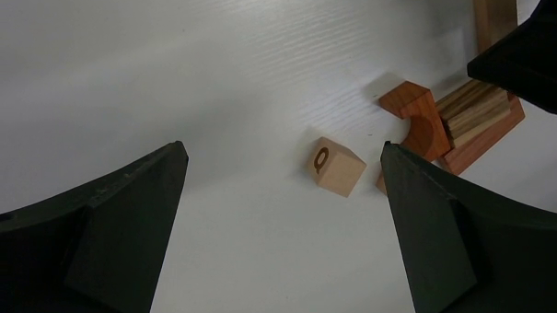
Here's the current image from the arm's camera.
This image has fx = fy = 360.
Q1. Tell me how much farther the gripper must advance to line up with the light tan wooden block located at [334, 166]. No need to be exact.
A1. 0.05m

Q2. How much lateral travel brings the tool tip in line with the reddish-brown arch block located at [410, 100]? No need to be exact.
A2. right by 0.09m

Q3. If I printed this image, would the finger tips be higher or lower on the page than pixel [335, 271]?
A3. higher

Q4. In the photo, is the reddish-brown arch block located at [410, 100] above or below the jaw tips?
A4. above

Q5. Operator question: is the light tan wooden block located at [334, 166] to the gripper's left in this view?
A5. no

